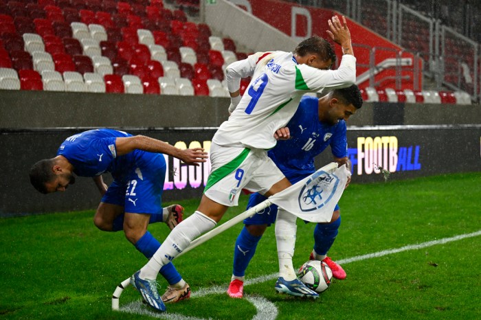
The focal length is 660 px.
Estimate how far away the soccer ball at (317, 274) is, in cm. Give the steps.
Edges: (304, 263), (329, 286)
Physical size ≈ 24.2 cm
Apparent size = √((329 − 304)² + (286 − 263)²) = 34 px
Distance from the camera = focal length × physical size ÷ apparent size = 660 × 24.2 ÷ 34 = 469.8 cm
